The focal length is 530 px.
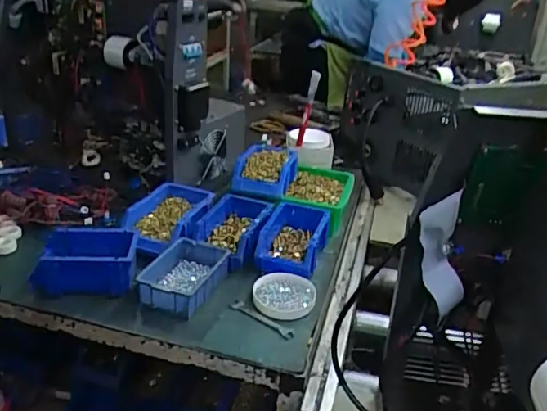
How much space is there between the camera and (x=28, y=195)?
102.0 centimetres

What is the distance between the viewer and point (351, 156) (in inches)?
57.99

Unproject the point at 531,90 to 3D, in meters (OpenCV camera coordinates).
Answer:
(0.668, -0.297, 1.359)

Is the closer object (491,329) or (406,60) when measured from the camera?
(491,329)

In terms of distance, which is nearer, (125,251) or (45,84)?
(125,251)

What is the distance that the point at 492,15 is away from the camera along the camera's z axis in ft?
7.193

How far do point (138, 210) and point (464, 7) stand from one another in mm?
1688

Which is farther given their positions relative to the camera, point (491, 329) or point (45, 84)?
point (45, 84)

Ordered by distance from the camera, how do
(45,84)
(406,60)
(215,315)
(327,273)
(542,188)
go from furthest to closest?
(406,60), (45,84), (327,273), (215,315), (542,188)

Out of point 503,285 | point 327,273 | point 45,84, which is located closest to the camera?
point 503,285

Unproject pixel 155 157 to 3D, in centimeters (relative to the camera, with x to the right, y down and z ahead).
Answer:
(-26.1, -10.6, 116.9)

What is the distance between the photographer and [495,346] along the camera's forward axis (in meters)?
0.636

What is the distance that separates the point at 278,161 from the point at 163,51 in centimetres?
35.4

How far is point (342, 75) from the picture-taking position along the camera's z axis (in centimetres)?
240.5

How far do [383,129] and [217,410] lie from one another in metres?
0.805

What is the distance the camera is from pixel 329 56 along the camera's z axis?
2.226 meters

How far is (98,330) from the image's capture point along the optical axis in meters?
0.792

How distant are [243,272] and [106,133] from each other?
0.520 metres

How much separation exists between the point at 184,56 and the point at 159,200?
0.970 feet

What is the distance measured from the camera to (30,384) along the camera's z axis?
1192mm

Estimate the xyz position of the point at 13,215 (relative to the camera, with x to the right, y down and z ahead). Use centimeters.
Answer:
(-49.5, 1.9, 100.2)

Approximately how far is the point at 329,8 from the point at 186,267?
1.605 meters

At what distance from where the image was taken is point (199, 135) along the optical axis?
110.2 centimetres
